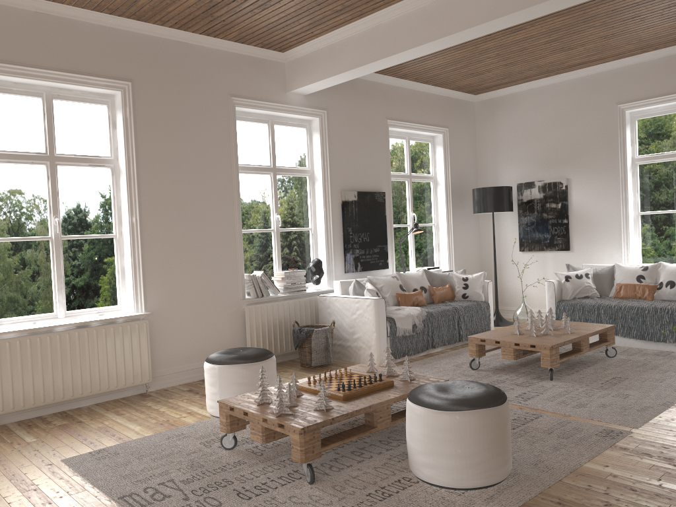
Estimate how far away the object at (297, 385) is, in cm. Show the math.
Endpoints: (292, 374), (300, 396)
Actual size ≈ 13.8 cm
Size in pixels = √((300 - 292)² + (396 - 374)²) = 23 px
Focal length ≈ 590 px
Distance from the camera = focal length · actual size / size in pixels = 590 · 13.8 / 23 = 354.0 cm
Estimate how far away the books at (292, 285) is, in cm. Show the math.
Endpoints: (277, 285), (306, 284)
Actual size ≈ 29.9 cm
Size in pixels = √((306 - 277)² + (285 - 284)²) = 29 px
Distance from the camera = focal length · actual size / size in pixels = 590 · 29.9 / 29 = 608.3 cm
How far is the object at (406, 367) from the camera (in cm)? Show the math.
Endpoints: (405, 356), (413, 380)
Actual size ≈ 16.0 cm
Size in pixels = √((413 - 405)² + (380 - 356)²) = 25 px
Distance from the camera = focal length · actual size / size in pixels = 590 · 16.0 / 25 = 377.6 cm
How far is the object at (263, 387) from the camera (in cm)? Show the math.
Endpoints: (262, 366), (265, 403)
Actual size ≈ 21.3 cm
Size in pixels = √((265 - 262)² + (403 - 366)²) = 37 px
Distance from the camera = focal length · actual size / size in pixels = 590 · 21.3 / 37 = 339.6 cm
